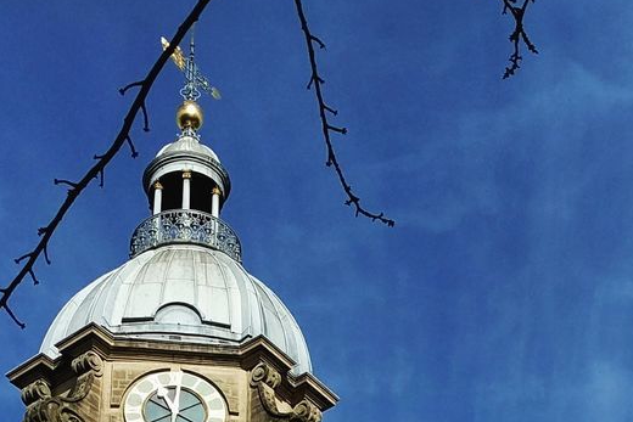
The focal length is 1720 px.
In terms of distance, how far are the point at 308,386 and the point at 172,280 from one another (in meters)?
4.31

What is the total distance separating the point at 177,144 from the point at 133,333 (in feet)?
29.3

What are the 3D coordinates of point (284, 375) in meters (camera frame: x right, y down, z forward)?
(-0.69, 3.56, 37.46)

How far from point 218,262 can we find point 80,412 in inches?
263

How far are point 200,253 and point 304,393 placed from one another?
5.22m

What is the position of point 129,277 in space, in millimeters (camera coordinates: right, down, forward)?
(-4267, 1534, 39918)

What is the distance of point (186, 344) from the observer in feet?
121

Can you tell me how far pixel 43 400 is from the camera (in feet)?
116

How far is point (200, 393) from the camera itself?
3646 cm

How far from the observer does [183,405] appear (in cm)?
3621

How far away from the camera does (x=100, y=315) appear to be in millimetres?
38621

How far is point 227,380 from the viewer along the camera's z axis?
121 ft

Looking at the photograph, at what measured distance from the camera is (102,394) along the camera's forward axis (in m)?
36.0

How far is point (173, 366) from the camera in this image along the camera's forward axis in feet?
121

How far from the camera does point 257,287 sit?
134ft

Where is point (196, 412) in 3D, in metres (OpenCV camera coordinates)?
(-2.49, 4.21, 36.18)
